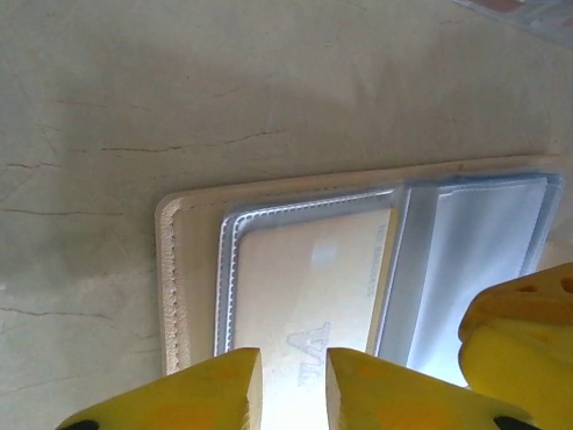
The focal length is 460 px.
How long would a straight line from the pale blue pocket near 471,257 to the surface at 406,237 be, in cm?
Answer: 3.9 cm
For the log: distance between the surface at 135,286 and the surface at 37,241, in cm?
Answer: 2.5 cm
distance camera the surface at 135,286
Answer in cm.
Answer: 11.2 cm
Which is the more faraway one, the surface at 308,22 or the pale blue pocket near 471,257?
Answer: the pale blue pocket near 471,257
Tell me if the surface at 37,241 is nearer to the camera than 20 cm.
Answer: yes
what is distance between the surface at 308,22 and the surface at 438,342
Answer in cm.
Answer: 13.4 cm
